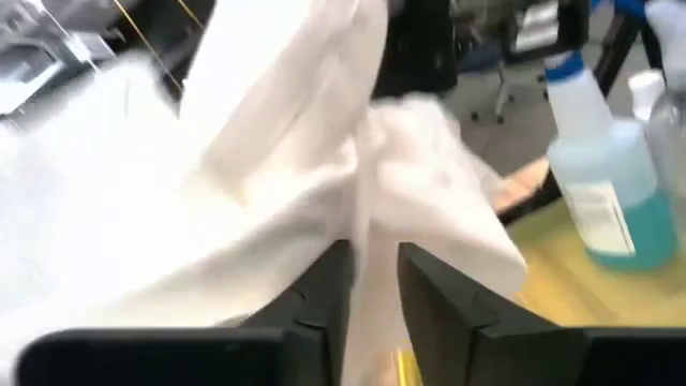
**Question:** Exercise: find the lateral displacement from the fingertips to the white cloth at (225,165). I need it in inches. Answer in a sentence.
**Answer:** The lateral shift required before the jaws line up with the white cloth at (225,165) is 1.9 inches left.

**Question:** From the wrist camera's point of view, how high or low is the white cloth at (225,165) relative to the gripper's aim (inches)? Answer in a sentence.
**Answer:** The TCP, moving up or down in the tool frame to center on the white cloth at (225,165), needs to go 1.0 inches up.

**Question:** The white label at (592,197) closer than 9 inches to the fingertips?
**Answer:** No.

